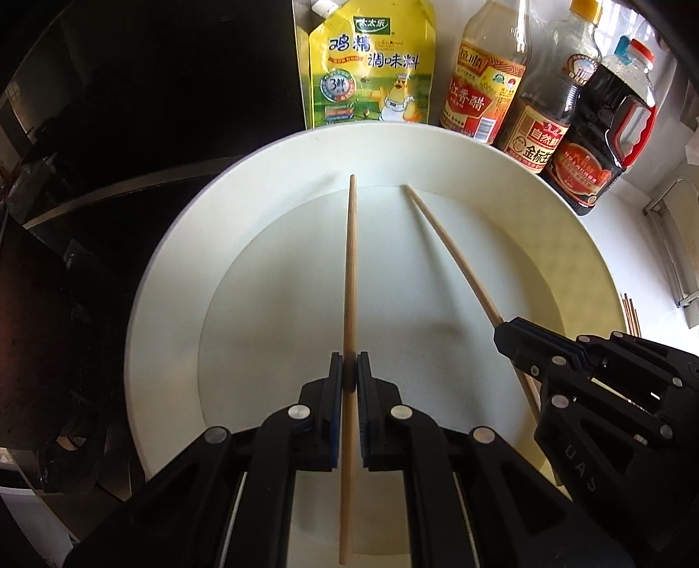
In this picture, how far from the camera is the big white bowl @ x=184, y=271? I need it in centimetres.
13.4 centimetres.

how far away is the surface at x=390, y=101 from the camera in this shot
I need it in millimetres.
221 millimetres.

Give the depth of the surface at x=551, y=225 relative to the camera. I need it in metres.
0.151 metres.

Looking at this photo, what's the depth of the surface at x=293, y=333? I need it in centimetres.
15.7 centimetres.

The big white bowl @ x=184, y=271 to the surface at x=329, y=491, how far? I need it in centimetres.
15.0 centimetres.

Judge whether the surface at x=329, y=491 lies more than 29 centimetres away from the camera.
No.

